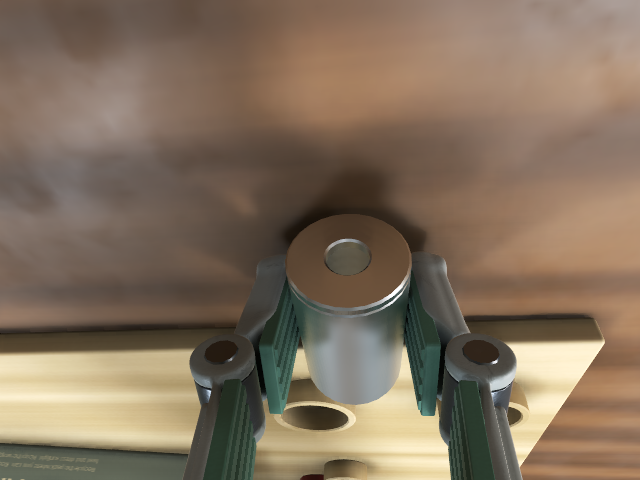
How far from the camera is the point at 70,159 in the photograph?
0.412 feet

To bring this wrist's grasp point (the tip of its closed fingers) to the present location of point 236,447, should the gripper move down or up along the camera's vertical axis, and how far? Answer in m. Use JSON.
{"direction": "down", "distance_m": 0.018}

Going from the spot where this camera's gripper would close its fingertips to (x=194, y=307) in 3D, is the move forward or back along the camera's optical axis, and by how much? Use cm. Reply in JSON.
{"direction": "forward", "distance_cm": 4.5}

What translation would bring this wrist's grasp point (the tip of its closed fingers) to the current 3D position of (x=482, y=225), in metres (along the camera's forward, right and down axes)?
(0.003, 0.041, -0.026)

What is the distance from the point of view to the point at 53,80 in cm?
10.8

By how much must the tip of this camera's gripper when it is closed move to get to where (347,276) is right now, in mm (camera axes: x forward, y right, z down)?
(-19, -2, -12)

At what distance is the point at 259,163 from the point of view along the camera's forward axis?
12.3cm

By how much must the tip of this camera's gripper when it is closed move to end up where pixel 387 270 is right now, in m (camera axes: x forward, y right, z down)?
(-0.019, 0.008, -0.014)

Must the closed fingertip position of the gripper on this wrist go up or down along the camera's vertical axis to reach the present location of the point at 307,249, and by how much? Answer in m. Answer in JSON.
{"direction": "up", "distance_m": 0.019}

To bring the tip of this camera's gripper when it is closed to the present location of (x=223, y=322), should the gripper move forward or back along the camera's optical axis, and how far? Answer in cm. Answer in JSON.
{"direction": "forward", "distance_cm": 5.3}

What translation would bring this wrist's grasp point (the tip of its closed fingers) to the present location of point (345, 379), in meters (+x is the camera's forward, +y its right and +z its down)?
(0.003, -0.001, 0.022)

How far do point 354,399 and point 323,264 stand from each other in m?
0.06

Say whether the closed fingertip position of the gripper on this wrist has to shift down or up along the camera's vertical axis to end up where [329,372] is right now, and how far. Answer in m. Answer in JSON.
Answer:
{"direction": "down", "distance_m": 0.019}

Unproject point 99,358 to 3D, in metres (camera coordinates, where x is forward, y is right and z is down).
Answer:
(0.191, -0.096, 0.051)

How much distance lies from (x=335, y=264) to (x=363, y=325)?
0.111 ft

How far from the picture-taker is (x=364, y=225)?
12.7 cm

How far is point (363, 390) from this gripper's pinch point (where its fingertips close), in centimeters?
2.9

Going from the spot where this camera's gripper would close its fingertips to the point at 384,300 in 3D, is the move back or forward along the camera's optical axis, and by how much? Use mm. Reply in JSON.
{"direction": "back", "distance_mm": 25}

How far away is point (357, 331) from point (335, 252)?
0.104 feet

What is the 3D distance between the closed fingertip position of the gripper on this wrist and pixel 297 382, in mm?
77
